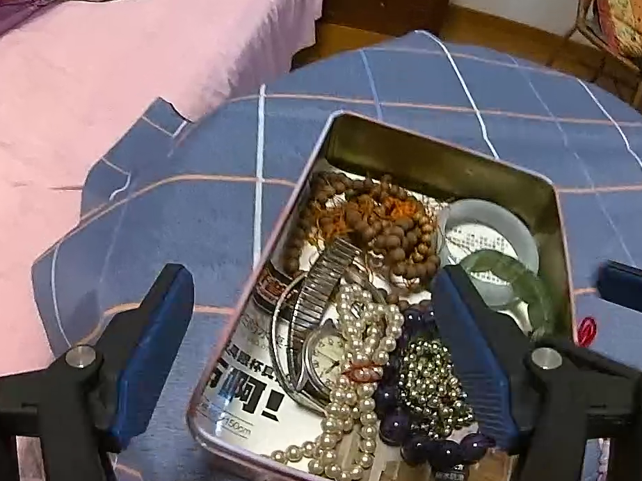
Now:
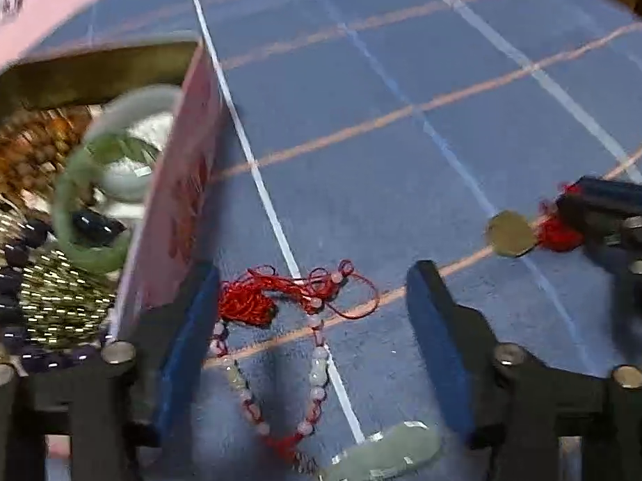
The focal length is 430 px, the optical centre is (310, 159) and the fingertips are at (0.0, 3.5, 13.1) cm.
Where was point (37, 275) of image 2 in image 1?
[414, 365]
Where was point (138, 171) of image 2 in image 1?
[492, 283]
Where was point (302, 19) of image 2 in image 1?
[563, 167]
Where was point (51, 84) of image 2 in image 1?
[352, 142]
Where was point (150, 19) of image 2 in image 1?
[431, 106]
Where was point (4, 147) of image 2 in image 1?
[346, 209]
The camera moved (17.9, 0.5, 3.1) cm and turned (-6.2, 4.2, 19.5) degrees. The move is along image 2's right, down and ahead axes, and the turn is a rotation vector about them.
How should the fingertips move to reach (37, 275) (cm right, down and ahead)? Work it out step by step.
In image 1: (414, 365)
Lens distortion: too large to triangulate
Estimated depth ≈ 15.3 cm
Right of the camera ≈ -11.8 cm
Down from the camera ≈ 5.0 cm
From the fingertips = (right, down, depth) - fingertips = (-11.8, 5.0, 15.3) - (0.0, 3.5, 13.1) = (-11.8, 1.5, 2.2) cm
Is that point where the fingertips would close? no
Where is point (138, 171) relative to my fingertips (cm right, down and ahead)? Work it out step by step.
In image 1: (492, 283)
Lens distortion: too large to triangulate
Estimated depth ≈ 19.3 cm
Right of the camera ≈ -8.2 cm
Down from the camera ≈ 0.5 cm
From the fingertips = (right, down, depth) - fingertips = (-8.2, 0.5, 19.3) - (0.0, 3.5, 13.1) = (-8.2, -3.0, 6.2) cm
Is that point where the fingertips would close? no
